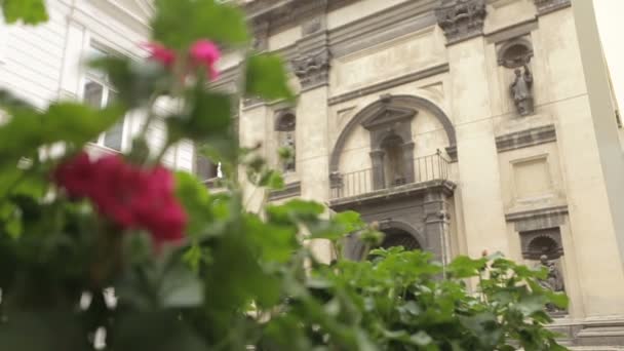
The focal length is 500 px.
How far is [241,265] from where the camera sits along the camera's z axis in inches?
22.7

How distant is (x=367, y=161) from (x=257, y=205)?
2.55m

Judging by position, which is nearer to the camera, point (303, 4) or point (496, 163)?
point (496, 163)

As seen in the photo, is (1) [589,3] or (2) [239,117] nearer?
(1) [589,3]

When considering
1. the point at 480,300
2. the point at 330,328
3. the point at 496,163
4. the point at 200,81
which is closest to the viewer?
the point at 200,81

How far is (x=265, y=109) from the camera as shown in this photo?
40.4 feet

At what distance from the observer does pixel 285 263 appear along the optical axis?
81 cm

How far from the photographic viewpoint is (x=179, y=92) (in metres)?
0.56

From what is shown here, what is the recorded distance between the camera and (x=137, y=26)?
5312 mm

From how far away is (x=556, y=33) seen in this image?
9.07 meters

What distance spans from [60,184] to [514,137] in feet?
31.0

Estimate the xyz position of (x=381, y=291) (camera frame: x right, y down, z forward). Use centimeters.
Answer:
(17, 29, 124)

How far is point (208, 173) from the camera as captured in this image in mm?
13016

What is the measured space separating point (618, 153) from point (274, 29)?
8.14 m

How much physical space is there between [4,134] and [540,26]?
1020cm

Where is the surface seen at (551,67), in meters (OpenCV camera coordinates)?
(4.31, -1.95, 9.05)

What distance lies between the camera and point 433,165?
977 centimetres

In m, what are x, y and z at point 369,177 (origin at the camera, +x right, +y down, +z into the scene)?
(1.20, 0.03, 10.45)

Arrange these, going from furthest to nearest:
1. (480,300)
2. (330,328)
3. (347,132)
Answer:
1. (347,132)
2. (480,300)
3. (330,328)

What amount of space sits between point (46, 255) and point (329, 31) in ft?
38.4

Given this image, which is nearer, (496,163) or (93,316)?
(93,316)

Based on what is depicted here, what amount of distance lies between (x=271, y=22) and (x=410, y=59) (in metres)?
3.96

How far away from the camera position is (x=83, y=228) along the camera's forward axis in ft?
1.82
